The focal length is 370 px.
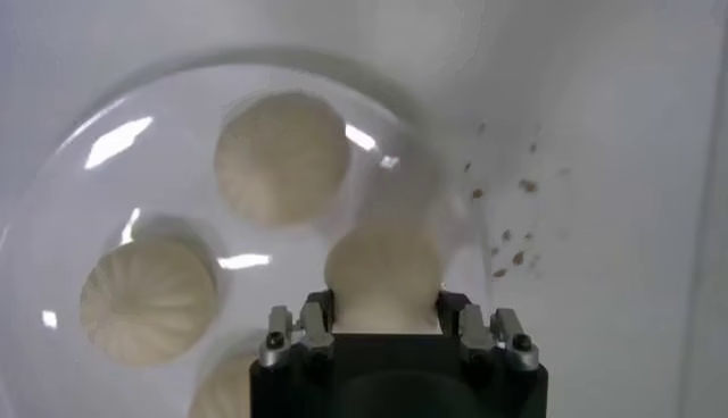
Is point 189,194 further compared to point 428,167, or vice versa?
point 428,167

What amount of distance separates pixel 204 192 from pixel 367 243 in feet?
0.470

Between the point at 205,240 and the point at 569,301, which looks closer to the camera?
the point at 205,240

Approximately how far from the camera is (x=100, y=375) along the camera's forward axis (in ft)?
0.948

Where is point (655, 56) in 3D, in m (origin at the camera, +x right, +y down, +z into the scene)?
(0.254, -0.137, 0.326)

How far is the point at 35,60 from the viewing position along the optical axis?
275 mm

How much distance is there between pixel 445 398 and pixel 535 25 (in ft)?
1.026

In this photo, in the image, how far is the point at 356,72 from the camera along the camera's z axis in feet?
0.989

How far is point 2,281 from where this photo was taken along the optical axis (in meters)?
0.275

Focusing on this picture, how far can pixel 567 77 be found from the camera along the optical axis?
0.320 metres

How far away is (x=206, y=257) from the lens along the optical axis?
29.2cm

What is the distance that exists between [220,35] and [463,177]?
22.6 cm

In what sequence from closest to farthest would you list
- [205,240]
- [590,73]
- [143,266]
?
[143,266] < [205,240] < [590,73]

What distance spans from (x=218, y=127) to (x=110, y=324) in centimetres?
15.7

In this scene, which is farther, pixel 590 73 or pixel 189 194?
pixel 590 73

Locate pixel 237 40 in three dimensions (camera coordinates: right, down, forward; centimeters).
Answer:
(-10.3, -13.3, 29.0)

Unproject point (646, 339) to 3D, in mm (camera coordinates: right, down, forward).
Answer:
(256, 118, 339)

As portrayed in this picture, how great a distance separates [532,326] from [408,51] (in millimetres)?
262

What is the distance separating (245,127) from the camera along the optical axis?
0.886ft

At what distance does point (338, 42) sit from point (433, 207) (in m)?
0.155

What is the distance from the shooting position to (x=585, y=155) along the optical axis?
326 millimetres

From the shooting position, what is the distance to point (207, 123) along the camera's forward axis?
0.898ft

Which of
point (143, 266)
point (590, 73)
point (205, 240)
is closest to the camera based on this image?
point (143, 266)
